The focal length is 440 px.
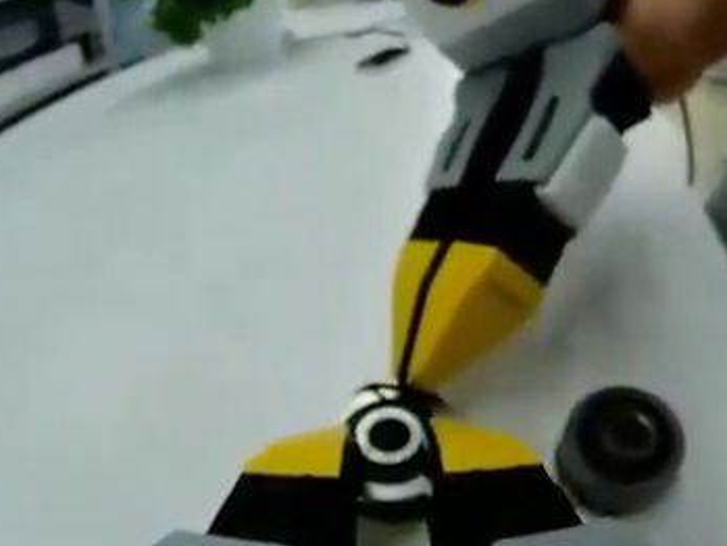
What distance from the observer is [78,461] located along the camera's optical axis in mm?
142

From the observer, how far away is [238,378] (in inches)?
6.89

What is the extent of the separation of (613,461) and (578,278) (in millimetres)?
110

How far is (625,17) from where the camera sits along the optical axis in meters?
0.129

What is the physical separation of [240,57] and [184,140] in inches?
14.08

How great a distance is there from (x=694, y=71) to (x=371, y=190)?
207 mm

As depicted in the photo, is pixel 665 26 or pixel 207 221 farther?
pixel 207 221

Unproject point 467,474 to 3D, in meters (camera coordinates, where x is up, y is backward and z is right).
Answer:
(-0.044, -0.087, 0.022)

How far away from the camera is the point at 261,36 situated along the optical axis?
2.221 ft

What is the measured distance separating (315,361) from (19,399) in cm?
15.6

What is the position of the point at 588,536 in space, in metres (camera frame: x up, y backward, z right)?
(-0.044, -0.056, 0.035)

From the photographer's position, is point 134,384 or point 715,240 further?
point 715,240

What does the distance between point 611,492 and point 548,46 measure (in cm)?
14.9

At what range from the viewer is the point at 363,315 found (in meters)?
0.198

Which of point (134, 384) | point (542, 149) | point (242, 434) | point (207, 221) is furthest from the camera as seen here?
point (207, 221)

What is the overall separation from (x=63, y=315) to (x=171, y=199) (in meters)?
0.132

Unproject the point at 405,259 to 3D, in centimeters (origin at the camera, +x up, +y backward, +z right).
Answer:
(0.5, -15.6, 1.5)

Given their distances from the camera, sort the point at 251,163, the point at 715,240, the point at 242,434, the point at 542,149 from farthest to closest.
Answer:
the point at 251,163, the point at 715,240, the point at 242,434, the point at 542,149

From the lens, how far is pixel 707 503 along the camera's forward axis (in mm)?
100

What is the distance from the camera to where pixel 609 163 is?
0.112m

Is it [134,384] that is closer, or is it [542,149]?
[542,149]

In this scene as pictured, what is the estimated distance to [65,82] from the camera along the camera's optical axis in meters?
1.844

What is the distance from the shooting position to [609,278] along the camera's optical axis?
193 millimetres
